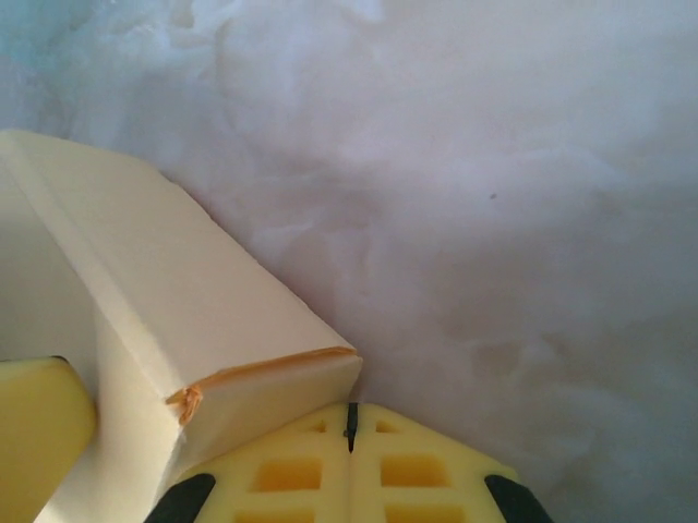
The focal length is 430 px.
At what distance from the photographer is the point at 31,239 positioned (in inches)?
3.48

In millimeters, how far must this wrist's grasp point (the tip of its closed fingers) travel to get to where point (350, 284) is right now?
32

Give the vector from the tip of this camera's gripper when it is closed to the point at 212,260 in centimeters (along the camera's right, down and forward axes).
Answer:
(-3.1, -3.6, 0.3)

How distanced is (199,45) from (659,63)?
12.1cm

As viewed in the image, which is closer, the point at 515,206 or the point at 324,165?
the point at 515,206

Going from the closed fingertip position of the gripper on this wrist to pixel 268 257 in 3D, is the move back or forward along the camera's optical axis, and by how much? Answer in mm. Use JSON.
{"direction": "forward", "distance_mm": 22}

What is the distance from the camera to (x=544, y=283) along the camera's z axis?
0.077 metres

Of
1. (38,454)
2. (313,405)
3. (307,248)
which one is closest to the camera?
(38,454)

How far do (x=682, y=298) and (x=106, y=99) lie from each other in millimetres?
187

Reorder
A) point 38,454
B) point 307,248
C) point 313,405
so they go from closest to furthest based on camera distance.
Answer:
point 38,454
point 313,405
point 307,248

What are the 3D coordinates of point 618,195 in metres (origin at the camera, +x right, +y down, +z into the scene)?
(0.045, -0.012, 0.070)

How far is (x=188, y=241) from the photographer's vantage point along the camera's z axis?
0.325ft

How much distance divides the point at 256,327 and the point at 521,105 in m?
0.064

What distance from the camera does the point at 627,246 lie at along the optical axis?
0.229ft

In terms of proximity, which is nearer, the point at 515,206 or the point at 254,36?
the point at 515,206

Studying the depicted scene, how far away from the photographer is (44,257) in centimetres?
8.5

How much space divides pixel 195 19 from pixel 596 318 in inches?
5.43

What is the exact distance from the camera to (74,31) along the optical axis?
0.580 feet

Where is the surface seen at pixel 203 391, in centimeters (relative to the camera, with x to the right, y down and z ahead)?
(-2.1, 1.8, 6.0)

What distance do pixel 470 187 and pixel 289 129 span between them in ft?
0.169

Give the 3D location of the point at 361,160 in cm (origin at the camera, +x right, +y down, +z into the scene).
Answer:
(0.3, -2.4, 9.9)

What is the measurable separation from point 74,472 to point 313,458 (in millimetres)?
53

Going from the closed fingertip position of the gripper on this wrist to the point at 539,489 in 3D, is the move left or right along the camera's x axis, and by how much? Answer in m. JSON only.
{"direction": "right", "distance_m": 0.034}

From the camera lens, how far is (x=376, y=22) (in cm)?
9.6

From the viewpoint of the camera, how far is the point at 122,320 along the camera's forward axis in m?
0.068

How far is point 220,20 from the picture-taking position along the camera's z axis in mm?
125

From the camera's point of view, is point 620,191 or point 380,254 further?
point 380,254
